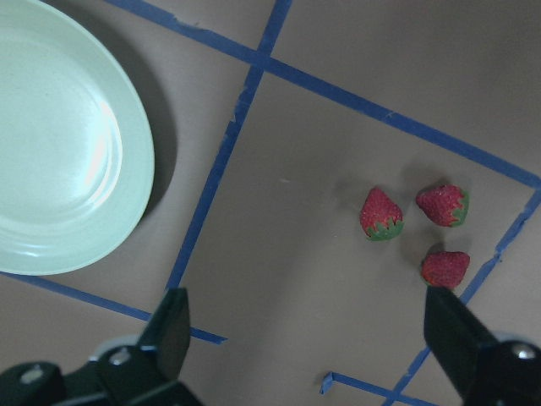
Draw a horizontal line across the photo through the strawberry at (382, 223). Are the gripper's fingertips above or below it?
below
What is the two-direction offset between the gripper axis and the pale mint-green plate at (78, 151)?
left 16.0 cm; up 4.7 cm
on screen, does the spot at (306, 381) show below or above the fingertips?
below
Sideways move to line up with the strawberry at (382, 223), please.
right 6.1 cm
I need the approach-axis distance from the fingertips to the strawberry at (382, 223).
12.8 cm
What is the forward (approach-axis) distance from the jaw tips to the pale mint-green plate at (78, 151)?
13.8 cm
